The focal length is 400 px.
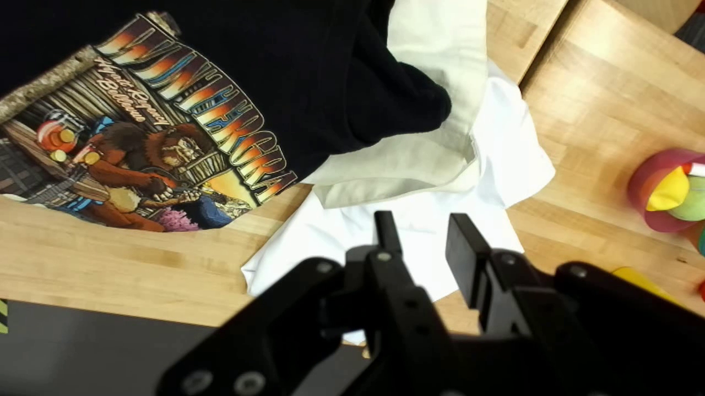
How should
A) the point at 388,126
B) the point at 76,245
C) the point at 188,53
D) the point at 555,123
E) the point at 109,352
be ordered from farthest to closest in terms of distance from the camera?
1. the point at 109,352
2. the point at 555,123
3. the point at 76,245
4. the point at 388,126
5. the point at 188,53

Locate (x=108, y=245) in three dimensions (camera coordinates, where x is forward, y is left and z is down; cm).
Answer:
(48.1, 29.1, 5.6)

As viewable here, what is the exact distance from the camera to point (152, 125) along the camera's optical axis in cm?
31.6

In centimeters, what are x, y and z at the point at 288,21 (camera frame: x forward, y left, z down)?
(29.5, 4.7, -12.9)

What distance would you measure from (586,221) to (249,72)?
0.532 m

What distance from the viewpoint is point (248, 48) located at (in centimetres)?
29.5

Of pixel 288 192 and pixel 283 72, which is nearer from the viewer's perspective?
pixel 283 72

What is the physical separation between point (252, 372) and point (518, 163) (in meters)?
0.483

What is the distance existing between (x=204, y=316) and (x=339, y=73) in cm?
41.8

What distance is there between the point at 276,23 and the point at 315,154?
114mm

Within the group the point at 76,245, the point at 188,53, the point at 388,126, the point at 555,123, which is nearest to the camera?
the point at 188,53

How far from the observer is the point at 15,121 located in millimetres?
293

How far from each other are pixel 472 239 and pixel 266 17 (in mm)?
227

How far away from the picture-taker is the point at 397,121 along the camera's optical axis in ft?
1.114

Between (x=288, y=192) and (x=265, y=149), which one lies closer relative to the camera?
(x=265, y=149)

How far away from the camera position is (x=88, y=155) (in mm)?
321

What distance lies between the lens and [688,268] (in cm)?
69.1

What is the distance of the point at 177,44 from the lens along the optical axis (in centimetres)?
28.1

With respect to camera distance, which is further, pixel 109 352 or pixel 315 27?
pixel 109 352

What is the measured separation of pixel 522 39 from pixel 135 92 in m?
0.405

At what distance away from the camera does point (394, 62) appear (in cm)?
31.9

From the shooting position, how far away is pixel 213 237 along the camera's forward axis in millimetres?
500

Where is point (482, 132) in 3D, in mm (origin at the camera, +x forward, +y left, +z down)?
(471, -151, -77)
